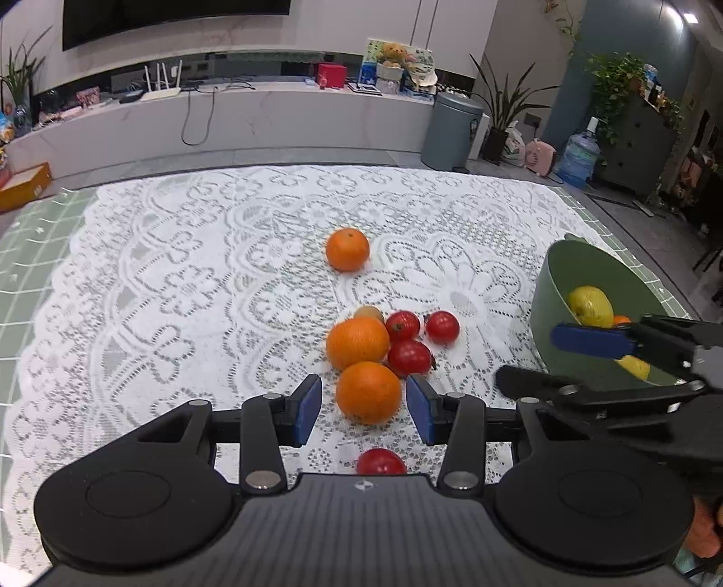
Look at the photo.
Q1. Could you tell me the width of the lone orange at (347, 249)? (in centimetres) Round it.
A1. approx. 4 cm

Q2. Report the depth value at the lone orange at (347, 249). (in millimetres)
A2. approx. 321 mm

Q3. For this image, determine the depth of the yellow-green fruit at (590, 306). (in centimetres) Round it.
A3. approx. 29 cm

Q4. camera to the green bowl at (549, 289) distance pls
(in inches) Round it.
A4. approx. 10 in

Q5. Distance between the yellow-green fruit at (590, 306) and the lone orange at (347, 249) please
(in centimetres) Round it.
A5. approx. 25 cm

